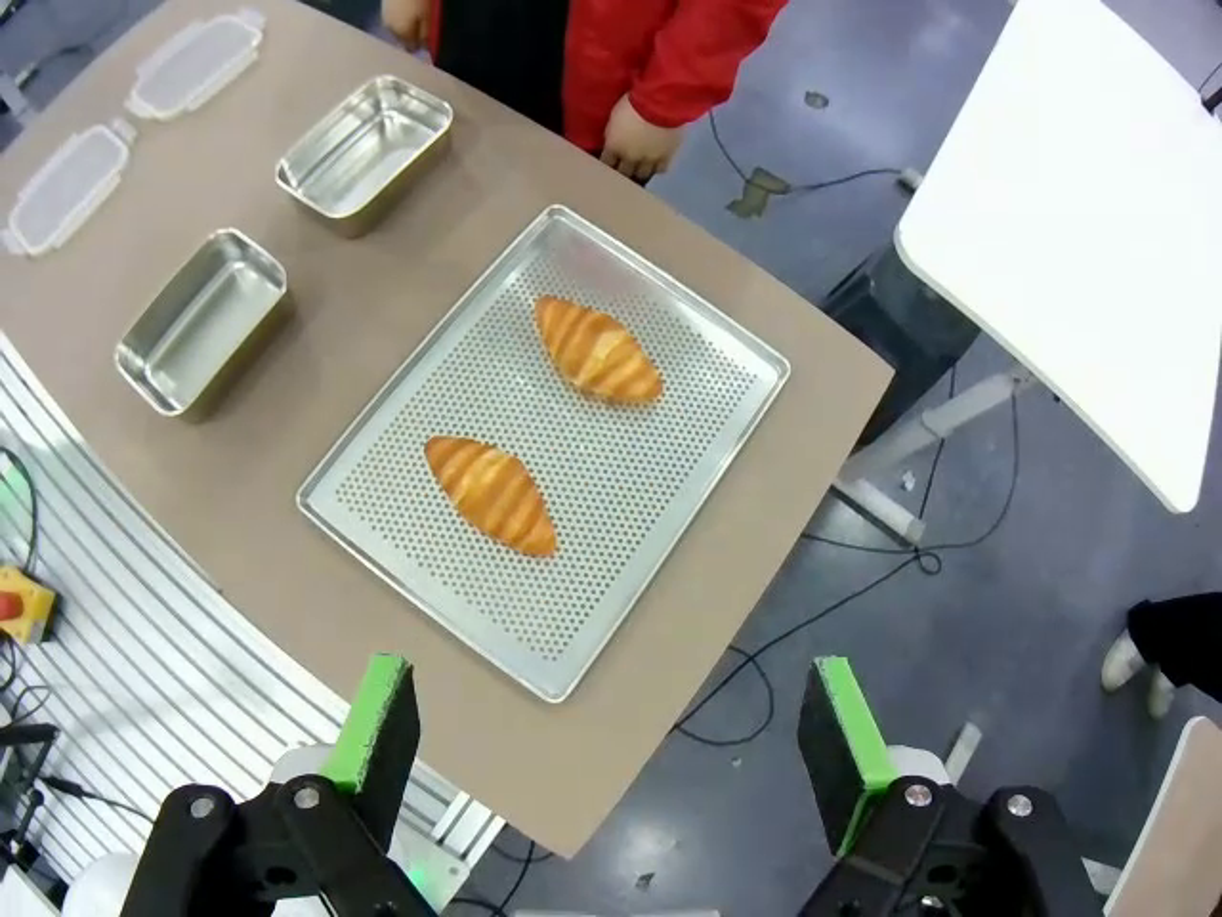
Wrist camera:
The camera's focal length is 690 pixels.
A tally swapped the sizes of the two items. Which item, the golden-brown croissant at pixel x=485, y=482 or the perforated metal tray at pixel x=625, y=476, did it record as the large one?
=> the golden-brown croissant
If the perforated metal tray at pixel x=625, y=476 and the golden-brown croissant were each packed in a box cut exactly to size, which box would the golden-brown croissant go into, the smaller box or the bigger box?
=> the smaller box
